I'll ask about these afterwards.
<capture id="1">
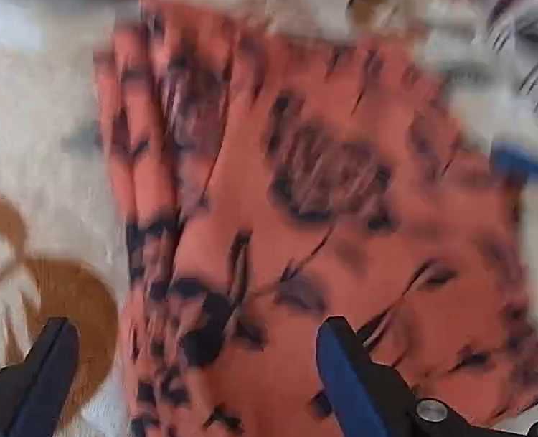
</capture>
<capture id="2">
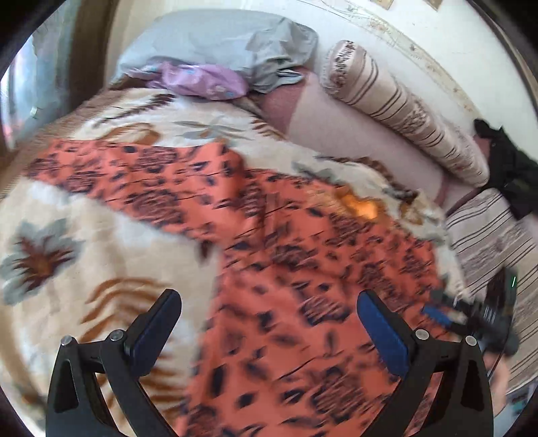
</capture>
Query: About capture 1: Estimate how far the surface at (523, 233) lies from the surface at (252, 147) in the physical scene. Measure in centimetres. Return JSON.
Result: {"value_cm": 29.0}
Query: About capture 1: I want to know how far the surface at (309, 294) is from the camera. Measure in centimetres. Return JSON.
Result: {"value_cm": 16.7}
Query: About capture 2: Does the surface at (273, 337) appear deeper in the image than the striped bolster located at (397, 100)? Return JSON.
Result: {"value": false}
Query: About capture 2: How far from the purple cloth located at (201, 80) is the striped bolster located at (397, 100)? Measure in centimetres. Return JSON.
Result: {"value_cm": 49.3}
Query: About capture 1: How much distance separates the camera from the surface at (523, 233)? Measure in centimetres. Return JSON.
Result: {"value_cm": 35.1}
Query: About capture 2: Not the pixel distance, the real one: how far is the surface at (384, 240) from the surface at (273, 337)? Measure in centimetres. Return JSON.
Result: {"value_cm": 28.1}
